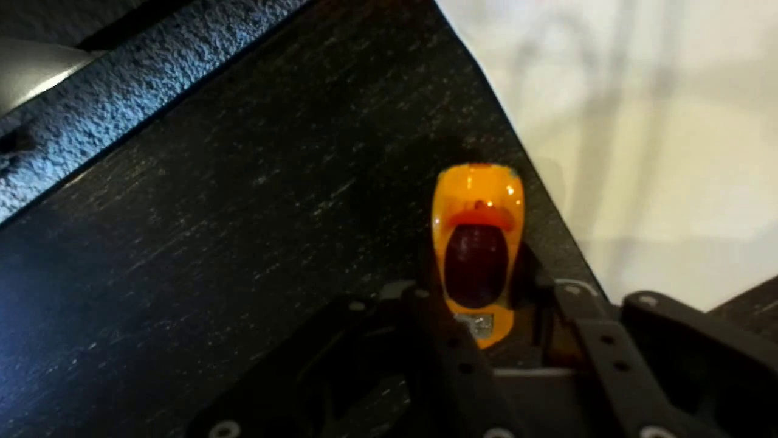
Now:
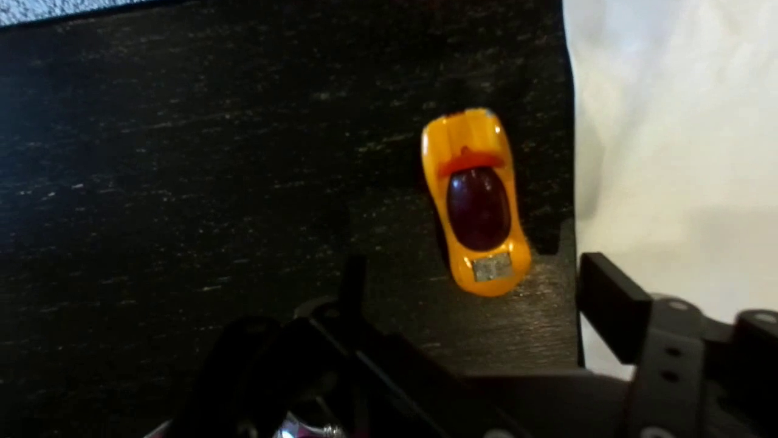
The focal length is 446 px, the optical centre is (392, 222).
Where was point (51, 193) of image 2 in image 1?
[74, 361]
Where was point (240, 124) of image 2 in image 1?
[202, 235]
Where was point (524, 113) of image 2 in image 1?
[450, 114]
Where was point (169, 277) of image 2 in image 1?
[201, 394]
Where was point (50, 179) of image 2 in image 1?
[67, 349]
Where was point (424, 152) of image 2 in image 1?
moved
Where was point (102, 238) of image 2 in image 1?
[131, 382]
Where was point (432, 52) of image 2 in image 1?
[338, 99]
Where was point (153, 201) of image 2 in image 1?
[159, 333]
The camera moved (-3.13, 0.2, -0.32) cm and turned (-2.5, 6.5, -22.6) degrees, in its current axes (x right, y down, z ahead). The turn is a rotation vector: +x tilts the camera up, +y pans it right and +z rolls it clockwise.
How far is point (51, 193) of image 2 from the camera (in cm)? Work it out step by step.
Match in image 1: (74, 361)
Lens distortion: small
Without the rotation = (74, 361) rotated by (2.5, -6.5, 22.6) degrees = (-35, 198)
Parallax in x = -35 - 51 = -86 px
Pixels from centre = -35 - 392 = -427 px
Depth = (focal length * move right - pixels from centre * move ahead) / parallax = (446 * (-3.13) - (-427) * (-0.32)) / (-86) = (-1395.98 - 136.64) / (-86) = -1532.62 / (-86) = 17.8 cm
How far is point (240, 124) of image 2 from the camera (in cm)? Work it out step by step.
Match in image 1: (202, 235)
Lens distortion: small
Without the rotation = (202, 235) rotated by (2.5, -6.5, 22.6) degrees = (154, 127)
Parallax in x = 154 - 240 = -86 px
Pixels from centre = 154 - 392 = -238 px
Depth = (focal length * move right - pixels from centre * move ahead) / parallax = (446 * (-3.13) - (-238) * (-0.32)) / (-86) = (-1395.98 - 76.16) / (-86) = -1472.14 / (-86) = 17.1 cm
